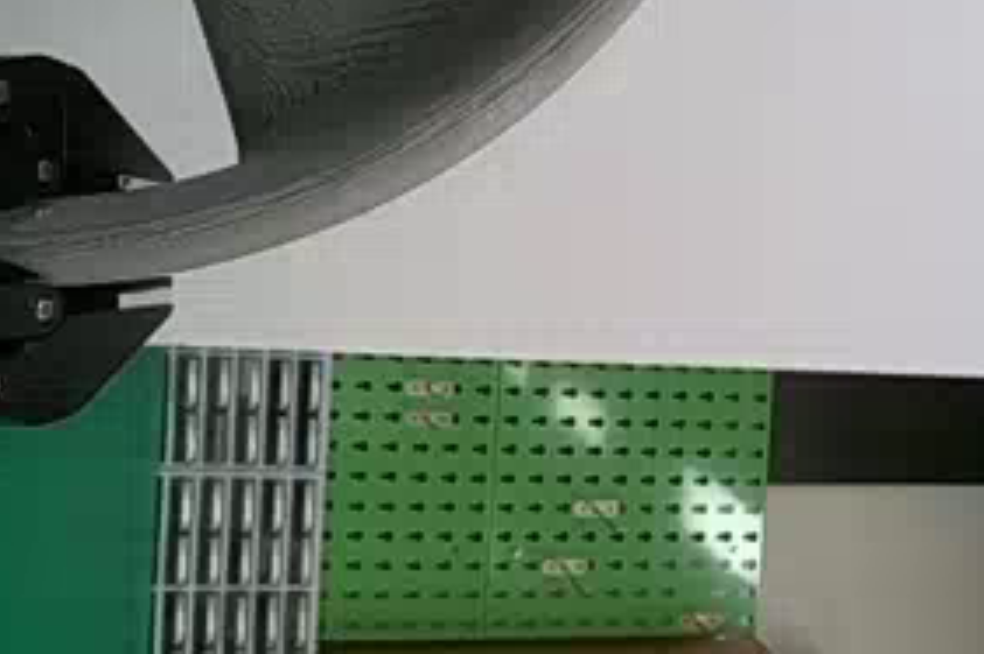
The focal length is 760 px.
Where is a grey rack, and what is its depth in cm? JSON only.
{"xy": [236, 512], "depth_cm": 104.7}
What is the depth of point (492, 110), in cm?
12.1
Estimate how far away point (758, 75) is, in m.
0.405
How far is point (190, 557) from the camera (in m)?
1.036
